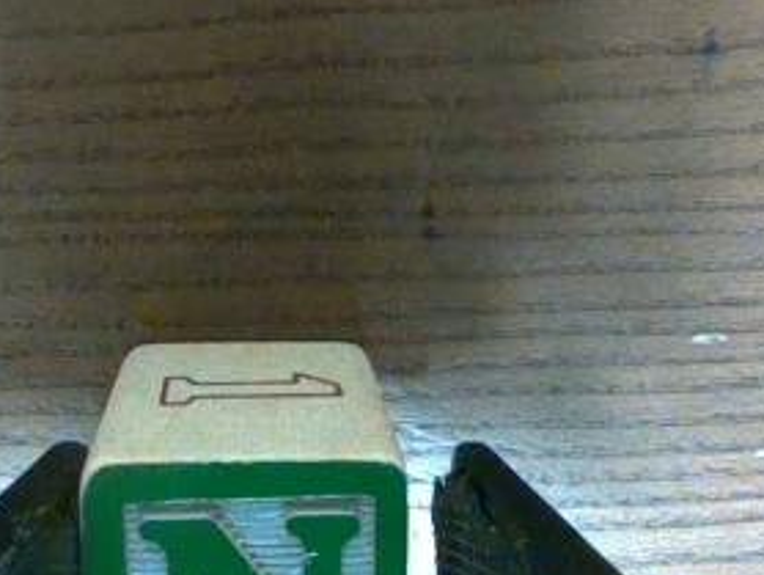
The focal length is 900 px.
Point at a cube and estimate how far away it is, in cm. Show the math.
Location: (243, 477)
Edge pixels: (83, 508), (405, 508)
Span in the image = 405 - 83 = 322 px
True span ≈ 2.7 cm
Depth = focal length × true span / span in the image = 900 × 2.7 / 322 = 7.5 cm
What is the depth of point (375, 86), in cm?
10.5
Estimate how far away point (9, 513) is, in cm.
7.9
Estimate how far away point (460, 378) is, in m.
0.11
